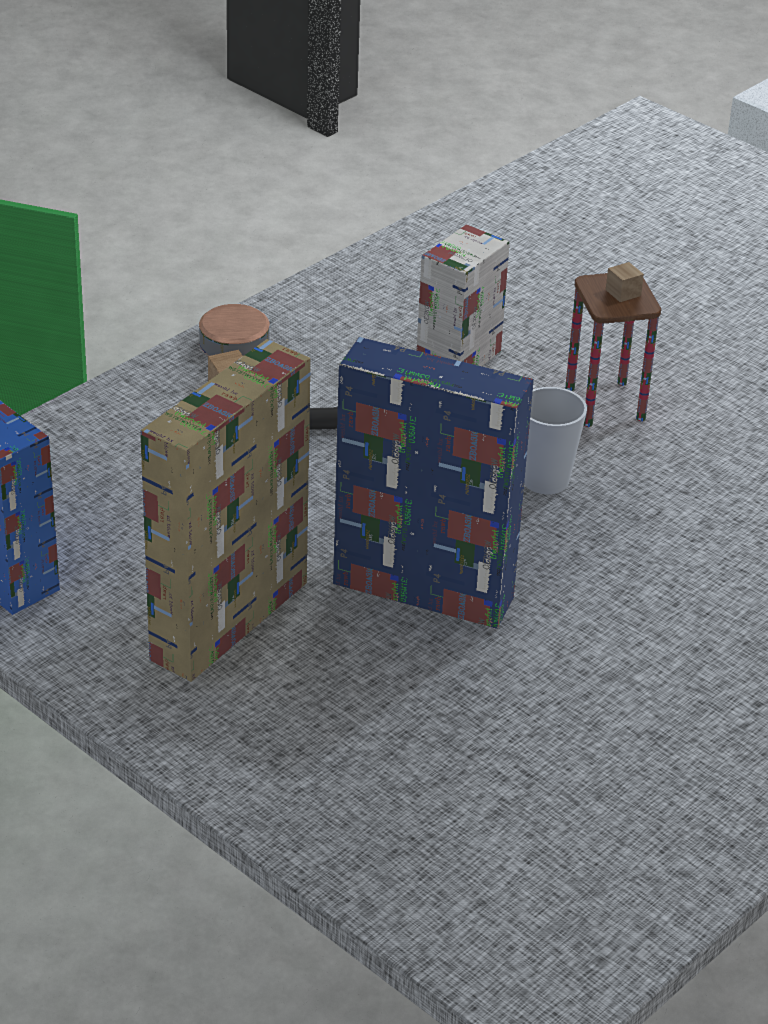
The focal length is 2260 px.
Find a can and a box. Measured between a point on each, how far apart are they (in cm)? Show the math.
Can: pixel (232, 329), depth ≈ 271.8 cm
Box: pixel (226, 507), depth ≈ 219.9 cm
Difference in the image plane ≈ 21.7 cm
Depth difference = 271.8 - 219.9 = 51.9 cm
Distance = √(difference in the image plane² + depth difference²) = √(21.7² + 51.9²) = 56.3 cm
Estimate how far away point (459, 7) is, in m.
5.311
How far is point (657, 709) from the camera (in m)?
2.267
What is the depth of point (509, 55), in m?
5.125
